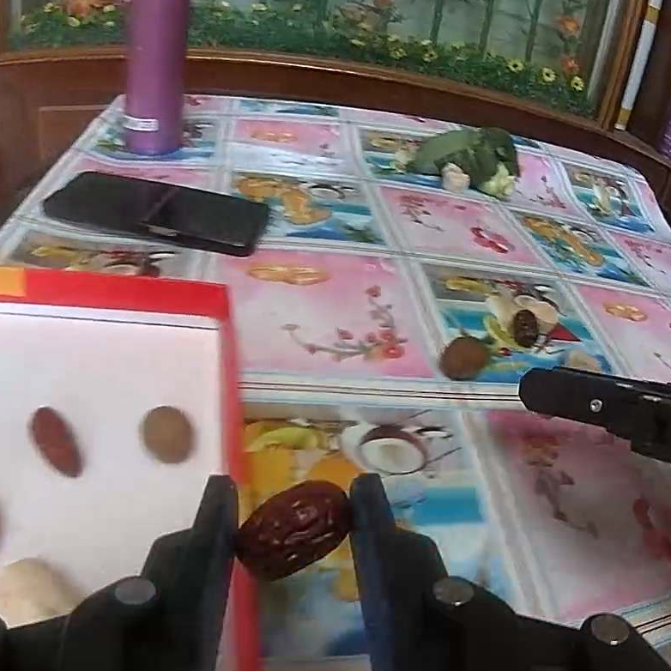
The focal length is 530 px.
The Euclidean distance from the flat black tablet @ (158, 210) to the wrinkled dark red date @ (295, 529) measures 318mm.
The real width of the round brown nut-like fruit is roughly 23mm.
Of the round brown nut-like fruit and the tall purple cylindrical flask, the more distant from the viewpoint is the tall purple cylindrical flask.
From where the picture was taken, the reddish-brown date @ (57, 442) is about 194mm away.
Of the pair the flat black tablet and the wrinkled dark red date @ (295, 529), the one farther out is the flat black tablet.
